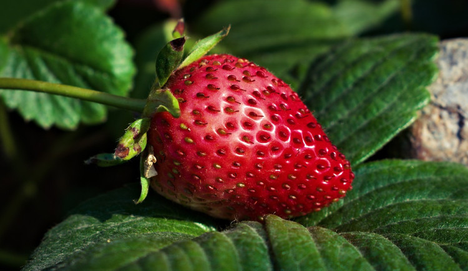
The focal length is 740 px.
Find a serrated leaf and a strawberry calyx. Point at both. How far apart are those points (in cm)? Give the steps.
Serrated leaf: at (370, 90), depth ~ 15.6 cm
Strawberry calyx: at (157, 103), depth ~ 12.4 cm
Difference across the image ~ 4.2 cm
Depth difference = 15.6 - 12.4 = 3.2 cm
Total distance = sqrt(difference across the image**2 + depth difference**2) = sqrt(4.2**2 + 3.2**2) = 5.3 cm
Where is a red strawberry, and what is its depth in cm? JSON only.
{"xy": [244, 144], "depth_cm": 12.5}
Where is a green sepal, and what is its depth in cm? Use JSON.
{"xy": [146, 172], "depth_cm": 12.6}
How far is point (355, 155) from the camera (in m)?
0.144
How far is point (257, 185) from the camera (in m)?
0.128
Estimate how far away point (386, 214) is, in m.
0.132
